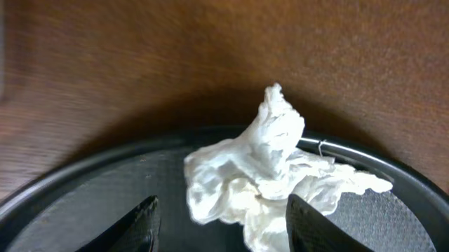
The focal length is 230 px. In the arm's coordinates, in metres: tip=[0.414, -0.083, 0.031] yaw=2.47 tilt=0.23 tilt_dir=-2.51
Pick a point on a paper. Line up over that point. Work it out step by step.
Paper: pixel (245, 171)
Going straight down, the gripper lands at: (221, 194)
Offset right in the image ≈ 0.011 m
Offset up in the image ≈ 0.010 m
Image right, in the arm's axes = (cos(yaw), sin(yaw)) = (cos(2.47), sin(2.47)) = (-0.783, 0.622)
Image up, in the arm's axes = (-sin(yaw), cos(yaw)) = (-0.622, -0.783)
Move = offset right * image right + offset up * image up = 0.011 * (-0.783, 0.622) + 0.010 * (-0.622, -0.783) = (-0.015, -0.001) m
New position = tip + move = (0.414, -0.083) + (-0.015, -0.001) = (0.399, -0.084) m
Distance to move = sqrt((-0.015)^2 + (-0.001)^2) = 0.015 m
Lined up before the move (within 0.02 m)? 0.015 < 0.02, so yes
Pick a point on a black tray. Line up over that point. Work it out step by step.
Black tray: pixel (66, 207)
Going straight down, the gripper lands at: (221, 194)
Offset right in the image ≈ -0.089 m
Offset up in the image ≈ -0.022 m
Image right, in the arm's axes = (cos(yaw), sin(yaw)) = (cos(2.47), sin(2.47)) = (-0.783, 0.622)
Image up, in the arm's axes = (-sin(yaw), cos(yaw)) = (-0.622, -0.783)
Move = offset right * image right + offset up * image up = -0.089 * (-0.783, 0.622) + (-0.022) * (-0.622, -0.783) = (0.083, -0.038) m
New position = tip + move = (0.414, -0.083) + (0.083, -0.038) = (0.497, -0.121) m
Distance to move = sqrt(0.083^2 + (-0.038)^2) = 0.091 m
Lined up before the move (within 0.02 m)? 0.091 >= 0.02, so no
